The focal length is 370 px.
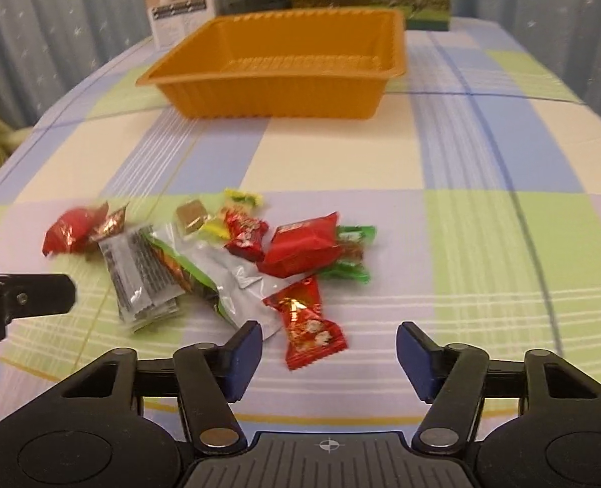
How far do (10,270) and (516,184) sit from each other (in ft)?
1.49

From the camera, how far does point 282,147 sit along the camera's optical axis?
33.6cm

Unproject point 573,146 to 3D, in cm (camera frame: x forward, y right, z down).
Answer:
(29.4, 27.1, -9.8)

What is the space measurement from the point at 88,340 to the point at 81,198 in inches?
6.80

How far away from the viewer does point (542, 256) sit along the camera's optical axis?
0.22 meters

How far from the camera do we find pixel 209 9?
571 mm

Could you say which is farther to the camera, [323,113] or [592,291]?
[323,113]

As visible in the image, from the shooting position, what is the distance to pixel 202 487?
1.78 inches

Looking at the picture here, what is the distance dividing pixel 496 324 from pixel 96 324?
25.4cm

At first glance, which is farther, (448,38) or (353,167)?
(448,38)

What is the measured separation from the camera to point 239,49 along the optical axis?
48.0 centimetres

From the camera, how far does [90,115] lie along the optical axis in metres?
0.47

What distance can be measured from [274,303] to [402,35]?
0.31 meters

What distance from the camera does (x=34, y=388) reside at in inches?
7.55

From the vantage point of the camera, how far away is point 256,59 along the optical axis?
485 millimetres

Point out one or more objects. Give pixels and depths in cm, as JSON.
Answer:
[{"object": "red candy", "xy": [309, 323], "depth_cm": 19.1}, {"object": "red packet", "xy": [71, 231], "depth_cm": 24.9}]

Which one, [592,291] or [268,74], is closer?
[592,291]

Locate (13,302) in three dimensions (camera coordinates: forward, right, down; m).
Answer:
(0.121, -0.120, 0.024)
